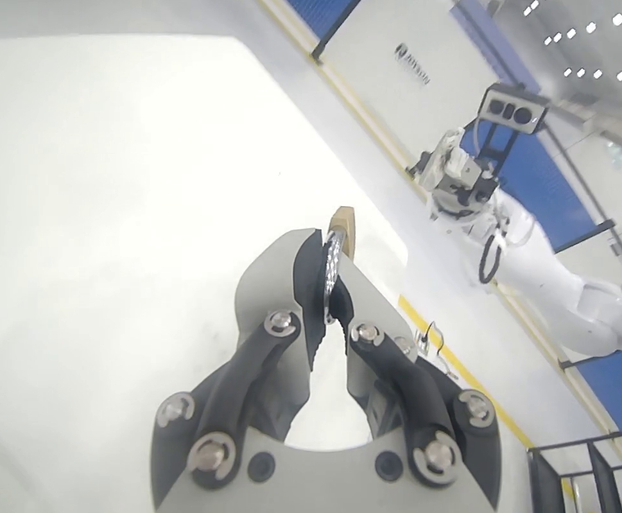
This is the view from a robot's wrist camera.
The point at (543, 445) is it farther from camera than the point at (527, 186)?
No.
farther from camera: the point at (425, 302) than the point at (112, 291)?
Yes.
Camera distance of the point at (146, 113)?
38 centimetres.
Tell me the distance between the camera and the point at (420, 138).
285 centimetres.
